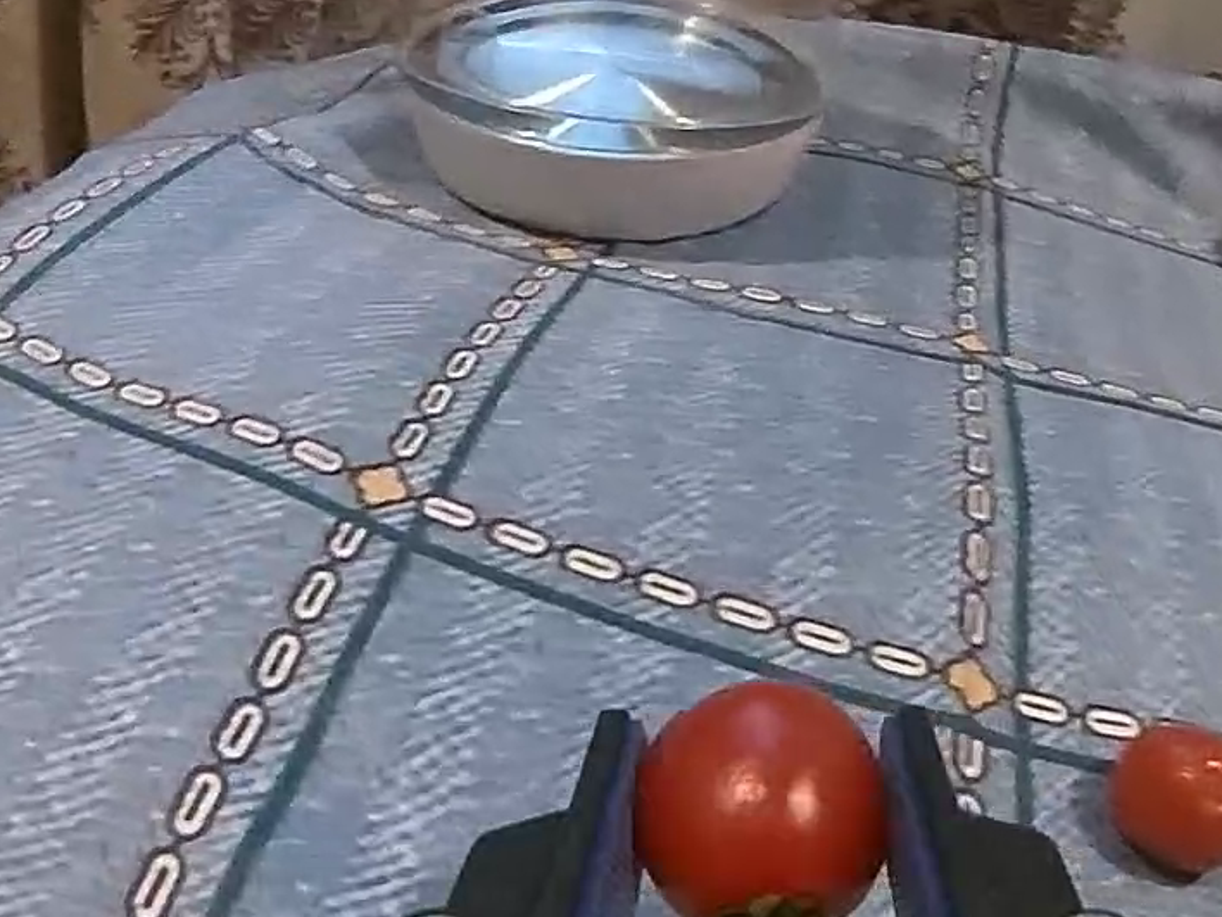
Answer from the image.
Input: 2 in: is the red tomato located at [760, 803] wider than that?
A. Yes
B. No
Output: B
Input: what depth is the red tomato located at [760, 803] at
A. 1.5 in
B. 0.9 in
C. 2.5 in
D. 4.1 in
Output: D
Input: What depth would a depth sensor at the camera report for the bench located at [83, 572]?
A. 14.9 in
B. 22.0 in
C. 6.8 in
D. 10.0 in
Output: C
